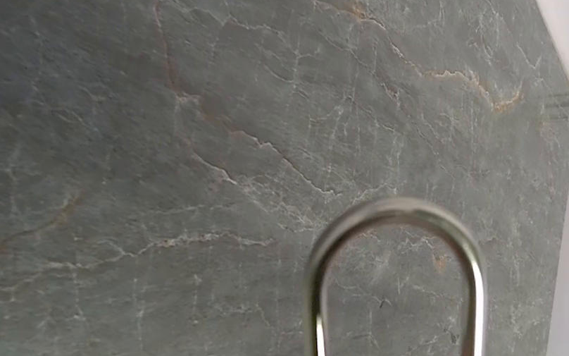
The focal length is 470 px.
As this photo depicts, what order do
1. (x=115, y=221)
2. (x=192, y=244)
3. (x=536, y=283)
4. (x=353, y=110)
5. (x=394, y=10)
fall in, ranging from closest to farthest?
1. (x=115, y=221)
2. (x=192, y=244)
3. (x=353, y=110)
4. (x=394, y=10)
5. (x=536, y=283)

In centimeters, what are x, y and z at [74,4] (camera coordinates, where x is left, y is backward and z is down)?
(6.6, -17.8, -5.3)

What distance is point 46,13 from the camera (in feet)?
0.57

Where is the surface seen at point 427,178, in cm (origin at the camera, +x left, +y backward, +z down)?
(-10.5, -33.1, 0.0)

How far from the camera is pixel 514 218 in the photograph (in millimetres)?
447

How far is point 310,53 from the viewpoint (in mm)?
251

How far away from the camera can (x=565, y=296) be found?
57.0 centimetres

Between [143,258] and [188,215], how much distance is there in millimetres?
23

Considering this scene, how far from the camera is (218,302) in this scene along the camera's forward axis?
0.22 metres

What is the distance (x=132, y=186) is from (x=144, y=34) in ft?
0.17

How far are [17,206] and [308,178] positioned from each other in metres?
0.13

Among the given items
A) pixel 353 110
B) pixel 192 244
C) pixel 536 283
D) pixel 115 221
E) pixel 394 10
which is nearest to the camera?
pixel 115 221

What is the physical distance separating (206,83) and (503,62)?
322mm

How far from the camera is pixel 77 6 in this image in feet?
0.59

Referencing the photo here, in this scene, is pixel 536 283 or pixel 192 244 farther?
pixel 536 283

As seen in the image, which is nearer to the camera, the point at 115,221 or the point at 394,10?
the point at 115,221

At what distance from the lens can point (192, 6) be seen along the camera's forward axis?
206mm

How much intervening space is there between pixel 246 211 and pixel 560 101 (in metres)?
0.50

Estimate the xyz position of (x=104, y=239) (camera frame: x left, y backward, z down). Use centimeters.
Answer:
(6.1, -18.5, 2.1)

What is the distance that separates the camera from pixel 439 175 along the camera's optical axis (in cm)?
34.2

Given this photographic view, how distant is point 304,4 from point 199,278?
13.6 centimetres

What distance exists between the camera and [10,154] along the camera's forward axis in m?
0.17
